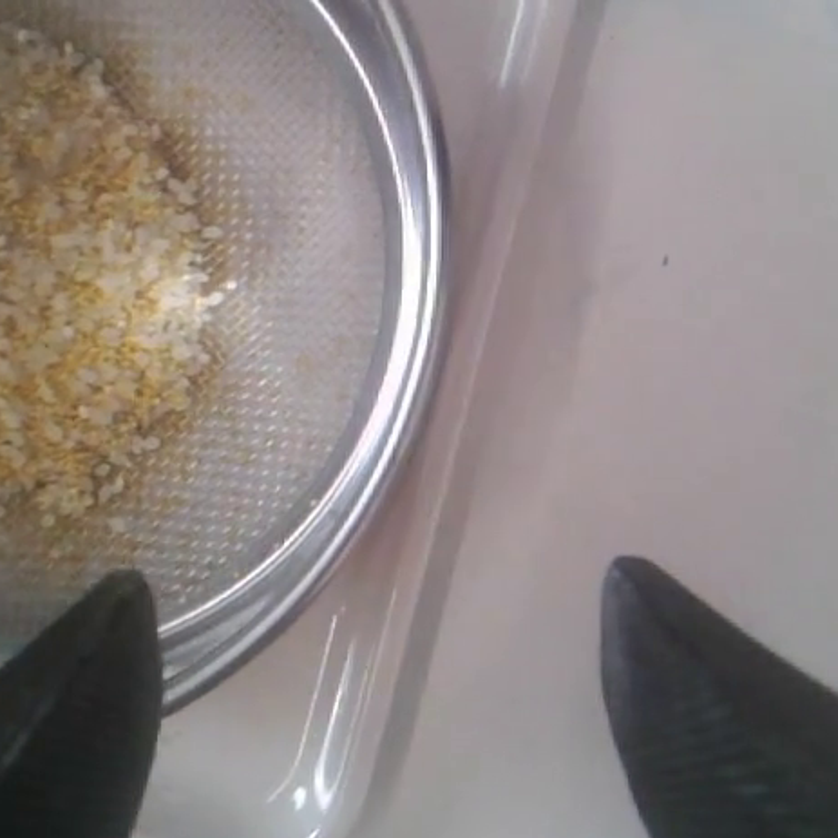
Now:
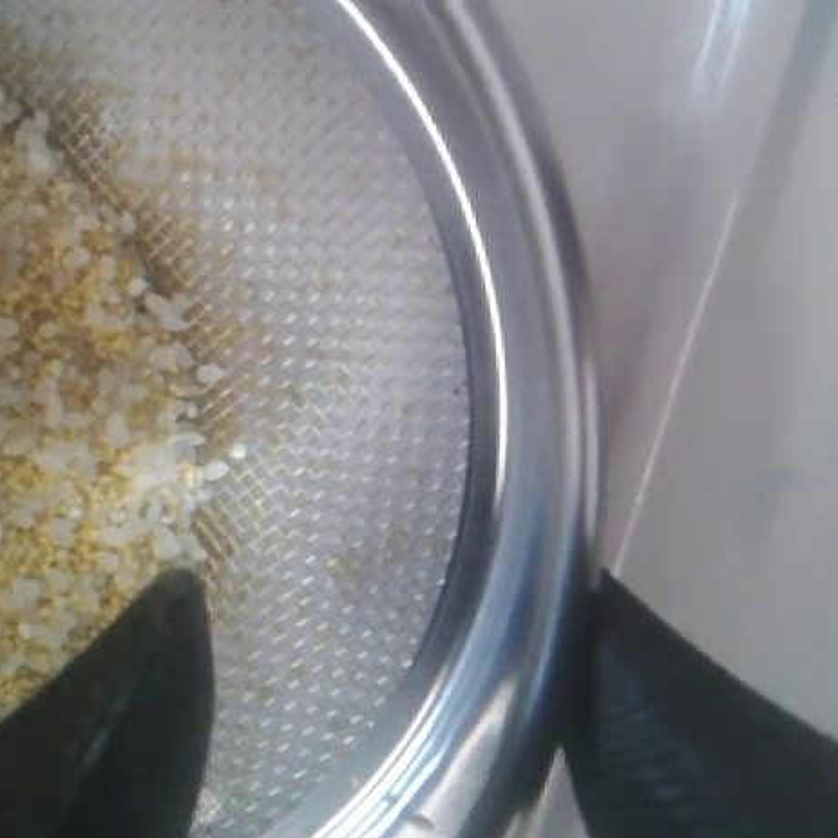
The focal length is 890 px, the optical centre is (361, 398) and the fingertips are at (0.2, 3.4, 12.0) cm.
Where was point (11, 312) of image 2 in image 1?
[81, 185]
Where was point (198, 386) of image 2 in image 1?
[202, 242]
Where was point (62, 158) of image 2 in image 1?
[111, 90]
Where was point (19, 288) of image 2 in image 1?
[85, 171]
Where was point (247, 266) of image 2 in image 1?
[235, 159]
